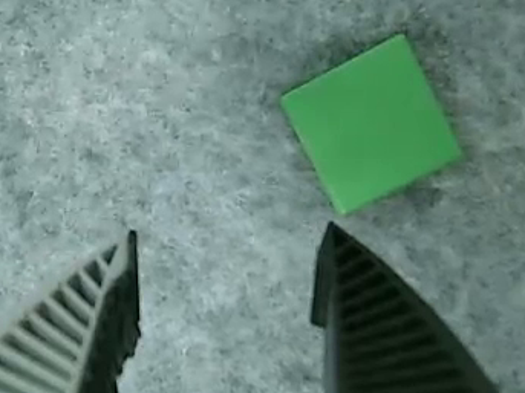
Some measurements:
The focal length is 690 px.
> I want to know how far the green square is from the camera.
approx. 17.9 cm
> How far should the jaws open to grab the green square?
approx. 3.6 cm
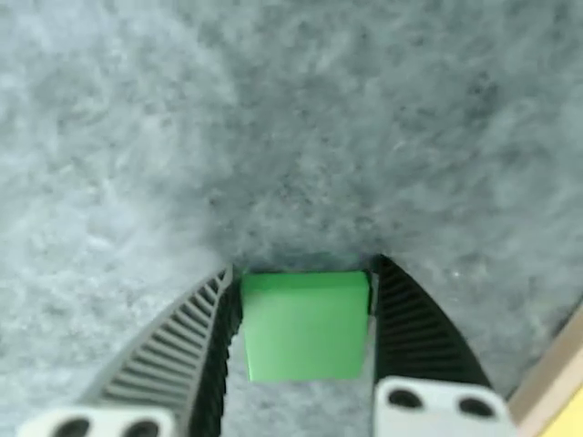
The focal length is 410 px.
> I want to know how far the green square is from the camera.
approx. 10.9 cm
